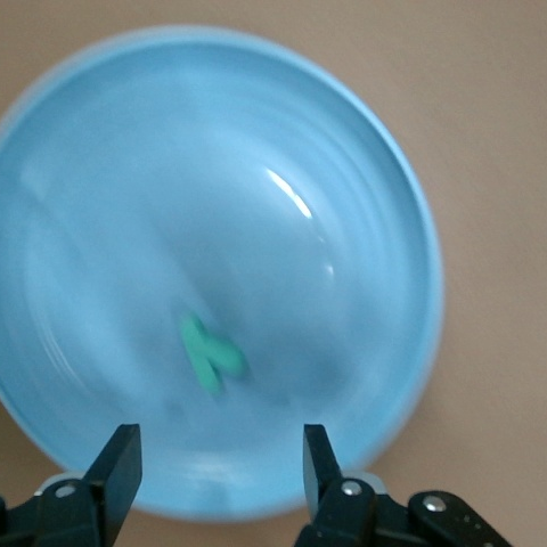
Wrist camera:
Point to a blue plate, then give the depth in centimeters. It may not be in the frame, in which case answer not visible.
(108,229), 19.5cm
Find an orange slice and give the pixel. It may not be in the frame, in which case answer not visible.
not visible
